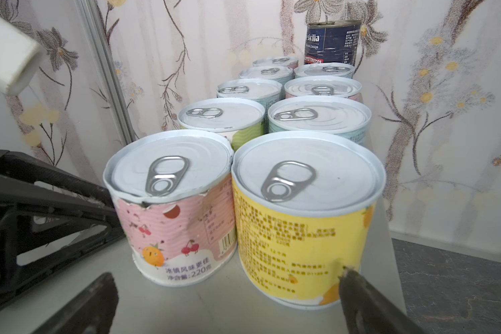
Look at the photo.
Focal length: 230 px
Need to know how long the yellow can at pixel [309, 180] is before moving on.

9.6 centimetres

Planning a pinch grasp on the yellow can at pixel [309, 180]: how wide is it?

6.2 centimetres

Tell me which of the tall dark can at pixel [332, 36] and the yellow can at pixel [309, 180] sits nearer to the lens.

the yellow can

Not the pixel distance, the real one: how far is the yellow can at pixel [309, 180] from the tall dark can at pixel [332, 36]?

27.4 centimetres

